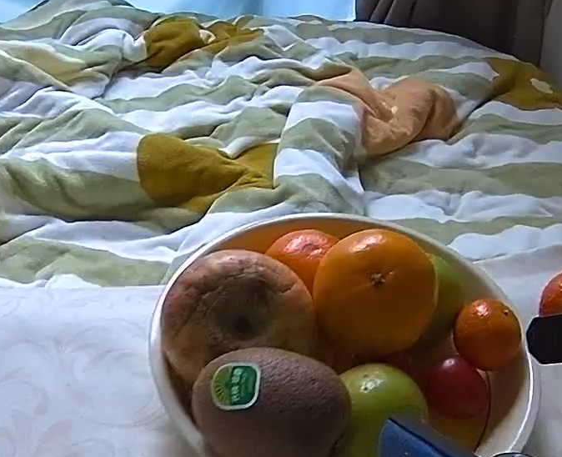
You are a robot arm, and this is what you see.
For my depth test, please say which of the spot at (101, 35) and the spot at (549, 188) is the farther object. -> spot at (101, 35)
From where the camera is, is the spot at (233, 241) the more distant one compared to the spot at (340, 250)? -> yep
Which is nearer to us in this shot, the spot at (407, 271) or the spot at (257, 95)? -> spot at (407, 271)
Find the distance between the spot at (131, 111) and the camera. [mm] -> 922
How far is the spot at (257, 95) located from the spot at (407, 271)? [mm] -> 728
